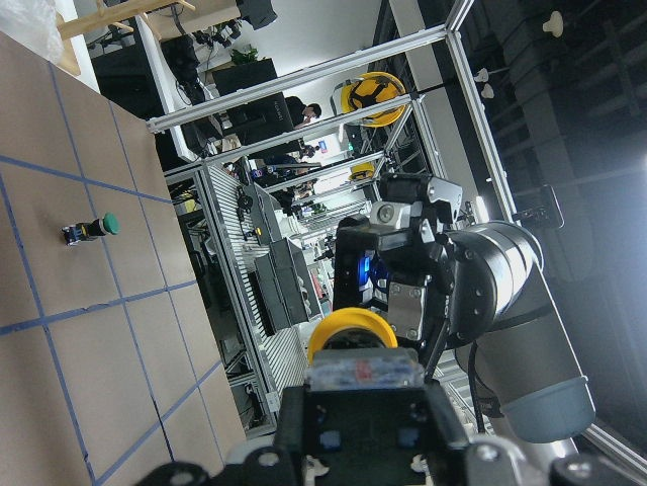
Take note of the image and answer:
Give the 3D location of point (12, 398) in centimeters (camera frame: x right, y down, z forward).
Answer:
(-37.6, 18.6, 55.4)

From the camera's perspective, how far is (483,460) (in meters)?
0.109

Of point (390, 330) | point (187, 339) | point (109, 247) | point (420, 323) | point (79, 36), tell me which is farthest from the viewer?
point (79, 36)

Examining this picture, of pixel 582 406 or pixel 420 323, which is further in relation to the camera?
pixel 582 406

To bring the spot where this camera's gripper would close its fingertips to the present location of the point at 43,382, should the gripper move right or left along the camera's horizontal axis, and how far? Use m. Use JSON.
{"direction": "left", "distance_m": 0.387}

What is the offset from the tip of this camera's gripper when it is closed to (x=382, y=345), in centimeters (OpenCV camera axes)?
(0.9, -1.8, 2.2)

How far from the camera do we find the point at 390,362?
0.485ft

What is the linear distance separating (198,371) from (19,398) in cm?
61.1

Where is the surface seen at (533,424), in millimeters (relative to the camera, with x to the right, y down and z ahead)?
(172, 153, 392)

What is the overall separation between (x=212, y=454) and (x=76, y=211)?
639 millimetres

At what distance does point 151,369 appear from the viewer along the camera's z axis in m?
0.922

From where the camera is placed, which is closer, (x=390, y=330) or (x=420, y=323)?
(x=390, y=330)

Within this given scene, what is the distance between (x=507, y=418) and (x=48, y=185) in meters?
0.749

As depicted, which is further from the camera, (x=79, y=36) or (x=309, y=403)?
(x=79, y=36)

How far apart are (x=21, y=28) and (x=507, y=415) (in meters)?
1.162

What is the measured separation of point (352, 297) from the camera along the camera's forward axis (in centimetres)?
27.9

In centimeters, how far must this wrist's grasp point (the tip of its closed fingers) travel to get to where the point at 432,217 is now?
12.6

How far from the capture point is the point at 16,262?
633mm

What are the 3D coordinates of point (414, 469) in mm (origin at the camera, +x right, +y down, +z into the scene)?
(25, 65, 134)

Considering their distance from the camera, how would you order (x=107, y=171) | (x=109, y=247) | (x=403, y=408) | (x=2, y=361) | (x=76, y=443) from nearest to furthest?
(x=403, y=408) → (x=2, y=361) → (x=76, y=443) → (x=109, y=247) → (x=107, y=171)

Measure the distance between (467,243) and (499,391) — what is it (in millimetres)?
174

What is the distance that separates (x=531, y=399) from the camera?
1.284 feet

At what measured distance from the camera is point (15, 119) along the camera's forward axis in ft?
2.370

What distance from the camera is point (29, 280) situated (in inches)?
25.50

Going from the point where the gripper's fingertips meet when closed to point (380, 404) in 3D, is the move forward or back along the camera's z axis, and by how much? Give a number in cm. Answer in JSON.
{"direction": "back", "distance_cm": 2.5}

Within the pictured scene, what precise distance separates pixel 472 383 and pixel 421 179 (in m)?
0.256

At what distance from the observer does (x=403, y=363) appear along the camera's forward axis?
14.7 centimetres
